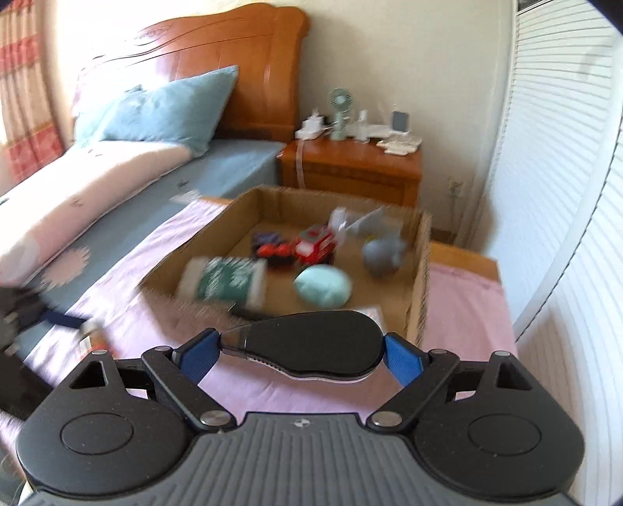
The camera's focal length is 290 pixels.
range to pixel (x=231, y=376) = 0.257 meters
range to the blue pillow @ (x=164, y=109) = 0.900 meters
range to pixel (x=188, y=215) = 0.487 meters
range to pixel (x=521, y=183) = 0.679 meters
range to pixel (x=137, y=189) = 0.751 meters
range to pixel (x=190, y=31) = 0.935 meters
